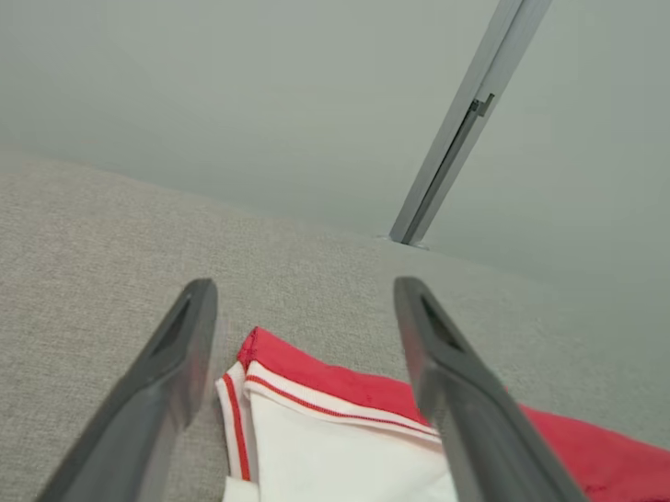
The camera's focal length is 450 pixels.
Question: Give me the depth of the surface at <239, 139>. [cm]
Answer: 61.3 cm

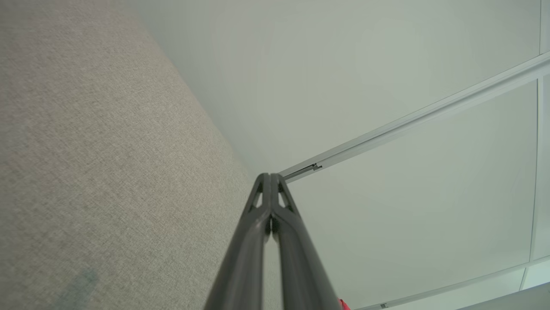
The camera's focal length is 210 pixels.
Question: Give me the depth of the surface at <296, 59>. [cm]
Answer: 58.1 cm

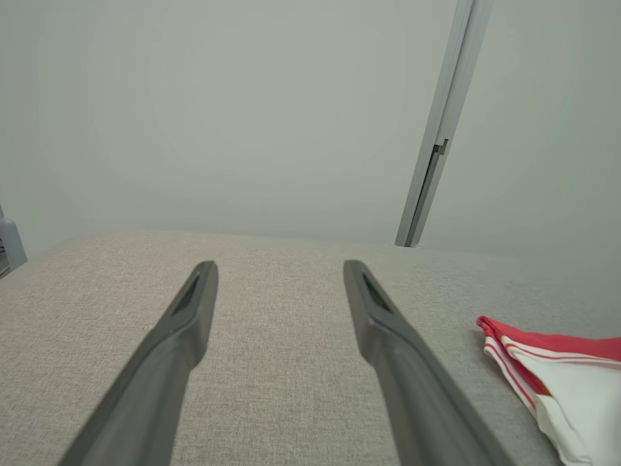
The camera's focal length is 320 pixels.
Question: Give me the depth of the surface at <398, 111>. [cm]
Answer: 65.3 cm

